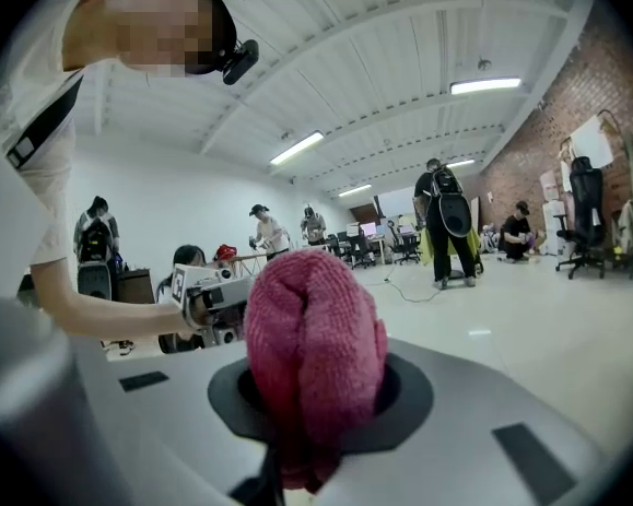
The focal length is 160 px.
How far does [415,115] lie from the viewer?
2270mm

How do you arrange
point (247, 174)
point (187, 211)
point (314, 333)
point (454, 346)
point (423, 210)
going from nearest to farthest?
point (314, 333), point (454, 346), point (423, 210), point (187, 211), point (247, 174)

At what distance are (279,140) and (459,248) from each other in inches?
140.10

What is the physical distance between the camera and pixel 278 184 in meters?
4.189

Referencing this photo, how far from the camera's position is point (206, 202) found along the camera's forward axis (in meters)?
2.602

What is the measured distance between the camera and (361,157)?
397.1cm

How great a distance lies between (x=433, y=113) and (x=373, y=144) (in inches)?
60.81

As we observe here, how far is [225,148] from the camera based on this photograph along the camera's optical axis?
271.7 centimetres

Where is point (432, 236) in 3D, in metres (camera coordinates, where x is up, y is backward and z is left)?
(0.174, -1.574, -1.279)

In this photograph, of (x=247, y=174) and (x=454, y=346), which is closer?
(x=454, y=346)

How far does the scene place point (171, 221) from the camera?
6.841 ft

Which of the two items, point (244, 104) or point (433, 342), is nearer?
point (433, 342)

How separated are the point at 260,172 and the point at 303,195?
159.6 centimetres

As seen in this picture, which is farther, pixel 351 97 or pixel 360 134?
pixel 360 134

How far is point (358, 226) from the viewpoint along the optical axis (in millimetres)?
4274

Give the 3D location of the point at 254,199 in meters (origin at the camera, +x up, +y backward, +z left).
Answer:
(1.218, -3.525, 1.434)

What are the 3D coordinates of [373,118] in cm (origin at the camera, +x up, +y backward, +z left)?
(244.5, -235.8, -101.9)

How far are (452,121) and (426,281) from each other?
11.412 feet

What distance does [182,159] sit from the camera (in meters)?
2.183

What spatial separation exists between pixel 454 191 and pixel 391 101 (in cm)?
205.4

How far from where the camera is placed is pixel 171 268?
2.061 meters

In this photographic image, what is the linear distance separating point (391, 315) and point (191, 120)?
3.783 metres

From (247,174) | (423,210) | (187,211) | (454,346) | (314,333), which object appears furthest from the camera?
(247,174)
